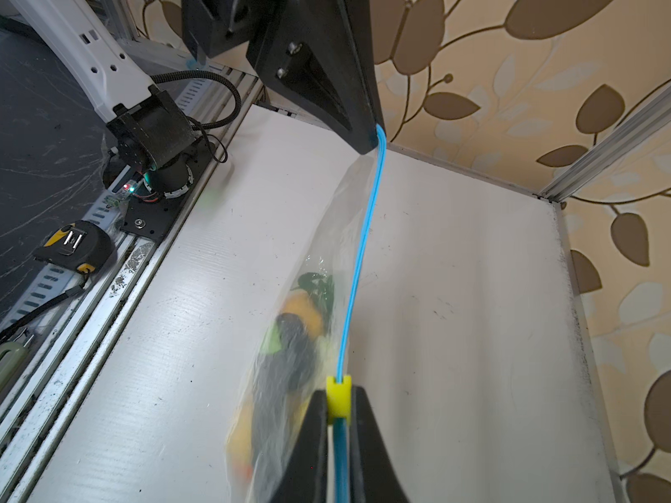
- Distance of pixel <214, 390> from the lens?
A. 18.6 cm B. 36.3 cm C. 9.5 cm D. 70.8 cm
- B.
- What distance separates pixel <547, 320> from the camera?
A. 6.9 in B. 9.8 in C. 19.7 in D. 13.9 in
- C.
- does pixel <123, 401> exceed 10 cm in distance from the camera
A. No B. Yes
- B.
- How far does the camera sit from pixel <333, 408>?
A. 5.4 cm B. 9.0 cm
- B.
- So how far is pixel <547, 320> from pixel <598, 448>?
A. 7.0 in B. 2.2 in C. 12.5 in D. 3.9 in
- A.
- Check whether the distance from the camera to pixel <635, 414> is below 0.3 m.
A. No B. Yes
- A.
